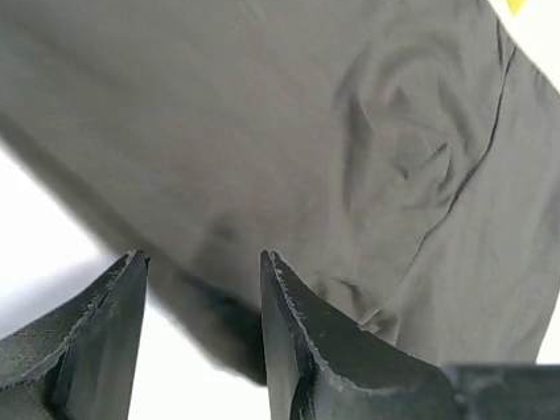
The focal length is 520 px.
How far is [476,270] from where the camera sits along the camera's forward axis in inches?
11.14

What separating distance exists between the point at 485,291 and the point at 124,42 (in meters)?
0.229

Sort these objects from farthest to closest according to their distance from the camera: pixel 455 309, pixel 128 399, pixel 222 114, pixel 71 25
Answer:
pixel 455 309 > pixel 222 114 > pixel 71 25 > pixel 128 399

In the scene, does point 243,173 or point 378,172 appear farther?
point 378,172

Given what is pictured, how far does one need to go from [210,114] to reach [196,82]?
1.2cm

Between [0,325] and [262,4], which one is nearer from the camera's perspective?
[0,325]

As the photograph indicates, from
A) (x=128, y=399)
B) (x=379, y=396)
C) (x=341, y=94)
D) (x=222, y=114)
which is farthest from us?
(x=341, y=94)

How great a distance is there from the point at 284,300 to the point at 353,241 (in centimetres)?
12.2

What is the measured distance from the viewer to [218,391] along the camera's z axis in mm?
196

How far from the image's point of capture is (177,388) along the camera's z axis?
0.608ft

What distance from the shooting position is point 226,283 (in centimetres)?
18.8

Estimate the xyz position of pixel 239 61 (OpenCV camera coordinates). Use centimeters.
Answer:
(-1.4, -5.3, 18.0)

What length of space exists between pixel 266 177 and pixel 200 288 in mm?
47

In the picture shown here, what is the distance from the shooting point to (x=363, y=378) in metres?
0.068

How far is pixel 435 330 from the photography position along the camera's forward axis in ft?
0.882

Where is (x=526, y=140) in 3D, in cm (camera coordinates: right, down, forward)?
(13.6, -3.9, 29.4)

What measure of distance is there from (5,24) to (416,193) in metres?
0.181

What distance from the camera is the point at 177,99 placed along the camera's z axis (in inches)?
6.63

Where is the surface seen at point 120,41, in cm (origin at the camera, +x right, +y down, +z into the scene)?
(-5.0, -5.3, 15.5)

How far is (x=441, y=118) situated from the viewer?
0.249 metres

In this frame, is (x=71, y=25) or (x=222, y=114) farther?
(x=222, y=114)

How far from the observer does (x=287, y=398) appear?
91 millimetres
